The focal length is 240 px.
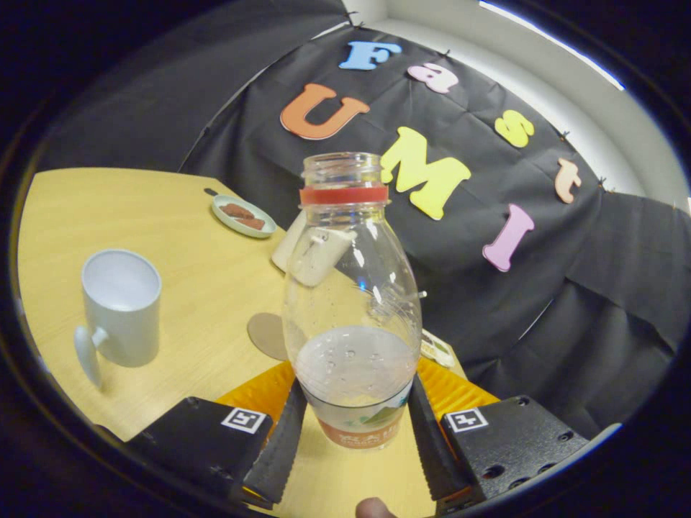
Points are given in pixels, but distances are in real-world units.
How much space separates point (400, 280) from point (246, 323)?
29.9 centimetres

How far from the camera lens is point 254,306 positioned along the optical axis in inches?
14.24

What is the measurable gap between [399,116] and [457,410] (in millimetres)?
991

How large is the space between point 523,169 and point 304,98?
0.981m

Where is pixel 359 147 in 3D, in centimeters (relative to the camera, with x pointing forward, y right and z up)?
(76.0, 4.6, 46.2)

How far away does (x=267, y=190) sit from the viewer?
0.794 m

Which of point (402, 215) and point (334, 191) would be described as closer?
point (334, 191)

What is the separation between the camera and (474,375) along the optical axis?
2.635ft

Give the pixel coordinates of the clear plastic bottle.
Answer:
(351,302)

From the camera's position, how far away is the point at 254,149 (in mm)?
786

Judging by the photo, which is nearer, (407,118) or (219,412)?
(219,412)

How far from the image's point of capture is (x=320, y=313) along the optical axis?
0.084m

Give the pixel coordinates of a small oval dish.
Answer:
(243, 216)

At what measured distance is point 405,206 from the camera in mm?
762

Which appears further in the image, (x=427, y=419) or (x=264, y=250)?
(x=264, y=250)

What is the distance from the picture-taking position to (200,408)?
62 millimetres

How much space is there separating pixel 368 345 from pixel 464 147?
0.955 m

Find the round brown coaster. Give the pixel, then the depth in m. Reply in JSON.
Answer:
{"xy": [267, 334], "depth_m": 0.315}

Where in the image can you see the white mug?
(120,306)

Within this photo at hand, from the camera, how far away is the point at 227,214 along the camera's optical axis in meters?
0.558

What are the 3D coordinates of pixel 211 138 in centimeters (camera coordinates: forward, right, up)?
(80.1, -60.4, 62.6)
